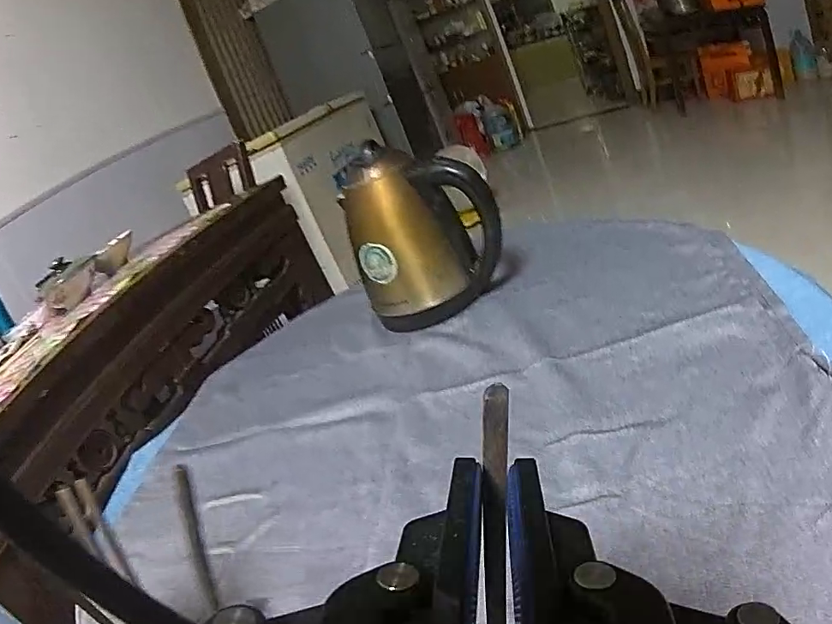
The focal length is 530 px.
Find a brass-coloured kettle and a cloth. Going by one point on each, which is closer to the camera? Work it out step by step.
Brass-coloured kettle: at (419, 262), depth: about 62.2 cm
Cloth: at (728, 467), depth: about 33.3 cm
Comparison: 33.3 < 62.2
Closer to the camera: cloth
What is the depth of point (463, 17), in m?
4.114
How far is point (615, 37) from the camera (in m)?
3.968
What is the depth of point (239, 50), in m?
2.466
